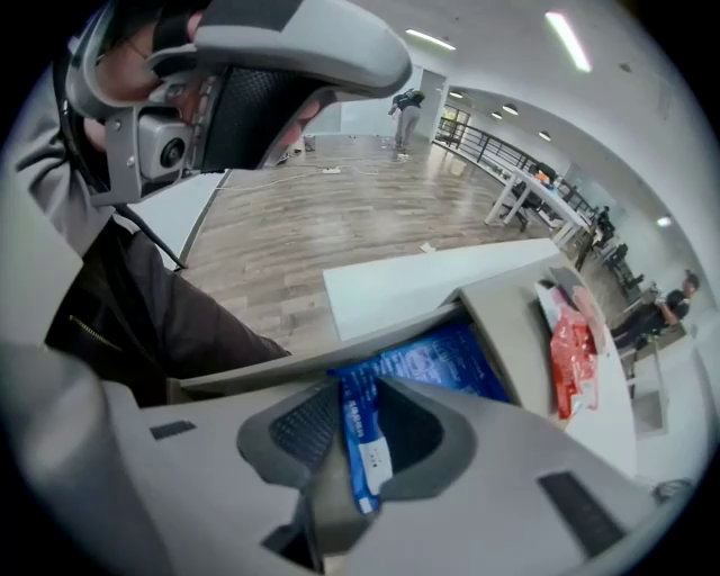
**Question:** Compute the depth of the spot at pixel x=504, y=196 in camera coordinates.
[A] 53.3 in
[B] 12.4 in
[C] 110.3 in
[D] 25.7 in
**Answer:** [A] 53.3 in

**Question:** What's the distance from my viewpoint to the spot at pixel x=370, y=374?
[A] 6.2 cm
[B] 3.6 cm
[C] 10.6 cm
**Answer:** [C] 10.6 cm

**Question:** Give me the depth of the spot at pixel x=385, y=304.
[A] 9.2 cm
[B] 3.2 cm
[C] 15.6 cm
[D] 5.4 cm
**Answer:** [C] 15.6 cm

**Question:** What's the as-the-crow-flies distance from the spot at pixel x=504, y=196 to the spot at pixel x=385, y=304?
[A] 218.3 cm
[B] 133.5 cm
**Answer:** [A] 218.3 cm

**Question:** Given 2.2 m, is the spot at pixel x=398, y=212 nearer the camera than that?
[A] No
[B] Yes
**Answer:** [B] Yes

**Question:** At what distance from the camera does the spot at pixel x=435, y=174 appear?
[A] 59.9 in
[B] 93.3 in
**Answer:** [B] 93.3 in

